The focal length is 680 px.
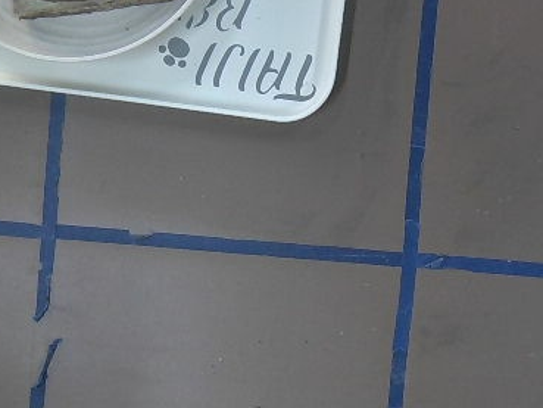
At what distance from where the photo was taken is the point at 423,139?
0.452 metres

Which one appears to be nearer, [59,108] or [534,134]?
[534,134]

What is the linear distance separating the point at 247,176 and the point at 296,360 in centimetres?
12.9

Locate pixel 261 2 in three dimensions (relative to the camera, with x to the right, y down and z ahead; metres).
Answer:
(-0.006, -0.134, 0.460)

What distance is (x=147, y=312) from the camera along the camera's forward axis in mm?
469

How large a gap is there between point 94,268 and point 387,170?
0.681 ft

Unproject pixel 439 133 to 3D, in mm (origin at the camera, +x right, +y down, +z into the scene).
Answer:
(112, -47, 451)

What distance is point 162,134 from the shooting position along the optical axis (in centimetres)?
46.9

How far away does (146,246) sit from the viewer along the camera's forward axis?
469 millimetres

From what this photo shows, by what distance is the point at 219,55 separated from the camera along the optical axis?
463 mm

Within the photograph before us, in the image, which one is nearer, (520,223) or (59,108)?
(520,223)

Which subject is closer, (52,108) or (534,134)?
(534,134)

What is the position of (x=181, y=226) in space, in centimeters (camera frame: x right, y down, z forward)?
(-6.0, 1.5, 46.7)

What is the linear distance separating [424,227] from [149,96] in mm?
204

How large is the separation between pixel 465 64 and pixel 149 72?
0.211 metres

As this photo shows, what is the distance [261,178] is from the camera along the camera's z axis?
46.3 cm

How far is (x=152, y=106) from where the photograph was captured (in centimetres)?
46.9

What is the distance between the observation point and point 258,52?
1.509ft

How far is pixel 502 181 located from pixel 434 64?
0.091 m

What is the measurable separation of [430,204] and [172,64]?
7.70 inches

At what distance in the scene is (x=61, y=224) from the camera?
0.474m
